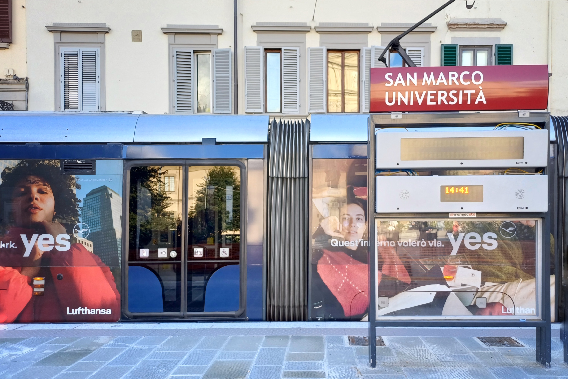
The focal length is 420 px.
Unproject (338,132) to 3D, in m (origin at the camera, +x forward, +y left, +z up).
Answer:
(6.23, -0.80, 0.84)

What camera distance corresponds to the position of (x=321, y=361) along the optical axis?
4.76m

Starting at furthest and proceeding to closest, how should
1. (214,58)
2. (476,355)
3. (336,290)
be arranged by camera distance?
(214,58) → (336,290) → (476,355)

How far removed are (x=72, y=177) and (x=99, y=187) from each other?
0.44 m

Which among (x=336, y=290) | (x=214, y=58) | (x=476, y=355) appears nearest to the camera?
(x=476, y=355)

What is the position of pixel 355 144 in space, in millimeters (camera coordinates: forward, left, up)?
(6160, -1048, 650)

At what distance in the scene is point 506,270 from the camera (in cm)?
514

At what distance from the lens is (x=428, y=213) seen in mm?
4750

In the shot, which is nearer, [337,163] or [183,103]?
[337,163]

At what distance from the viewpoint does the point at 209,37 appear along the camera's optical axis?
11.0m

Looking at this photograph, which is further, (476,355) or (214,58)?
(214,58)

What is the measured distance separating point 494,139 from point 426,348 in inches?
104

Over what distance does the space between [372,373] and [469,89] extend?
3217 millimetres

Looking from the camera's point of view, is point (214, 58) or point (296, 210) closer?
point (296, 210)

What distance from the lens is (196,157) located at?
6.17 meters

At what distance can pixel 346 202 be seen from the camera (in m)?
6.12

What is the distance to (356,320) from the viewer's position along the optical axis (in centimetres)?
614

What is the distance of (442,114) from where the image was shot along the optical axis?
4.71m

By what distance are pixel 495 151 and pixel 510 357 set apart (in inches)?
94.2

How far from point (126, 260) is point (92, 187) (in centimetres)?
119

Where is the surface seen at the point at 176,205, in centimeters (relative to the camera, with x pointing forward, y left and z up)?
(620, 157, -23)

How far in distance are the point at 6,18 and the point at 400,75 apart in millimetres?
10875

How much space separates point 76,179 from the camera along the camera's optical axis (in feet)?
20.5
